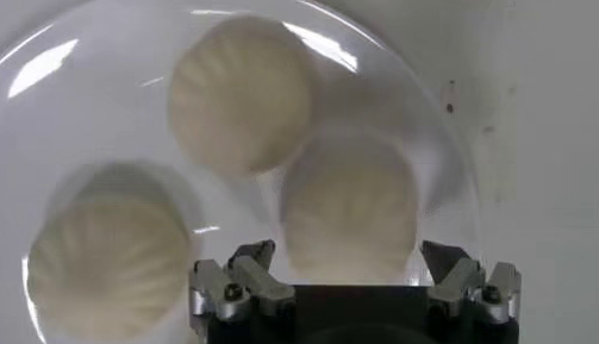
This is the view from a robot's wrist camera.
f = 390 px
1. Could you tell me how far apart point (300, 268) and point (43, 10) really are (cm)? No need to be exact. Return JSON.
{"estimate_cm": 22}
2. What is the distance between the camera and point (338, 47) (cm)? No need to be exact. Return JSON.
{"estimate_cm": 23}
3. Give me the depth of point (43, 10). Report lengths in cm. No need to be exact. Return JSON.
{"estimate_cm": 23}
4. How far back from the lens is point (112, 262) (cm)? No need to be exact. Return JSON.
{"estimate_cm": 22}
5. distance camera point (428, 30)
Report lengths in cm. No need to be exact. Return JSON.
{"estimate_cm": 24}
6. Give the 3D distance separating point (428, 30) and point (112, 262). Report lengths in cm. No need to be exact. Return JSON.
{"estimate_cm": 23}
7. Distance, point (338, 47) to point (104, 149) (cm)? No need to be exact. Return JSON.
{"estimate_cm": 15}
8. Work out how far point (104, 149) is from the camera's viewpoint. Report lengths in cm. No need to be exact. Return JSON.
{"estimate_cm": 23}
